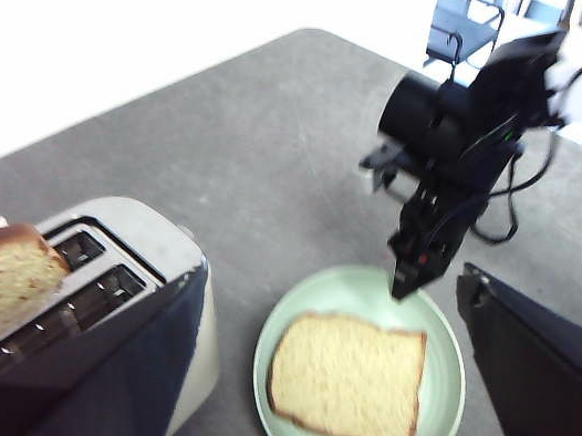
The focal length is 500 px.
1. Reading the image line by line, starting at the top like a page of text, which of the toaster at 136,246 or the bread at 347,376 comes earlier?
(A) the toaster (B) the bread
(A)
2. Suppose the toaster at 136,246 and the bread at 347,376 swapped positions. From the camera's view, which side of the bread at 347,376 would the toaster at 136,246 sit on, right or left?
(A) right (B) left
(A)
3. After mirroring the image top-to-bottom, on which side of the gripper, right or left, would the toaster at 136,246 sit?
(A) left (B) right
(A)
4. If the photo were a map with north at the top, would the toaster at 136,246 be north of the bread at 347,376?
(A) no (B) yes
(B)
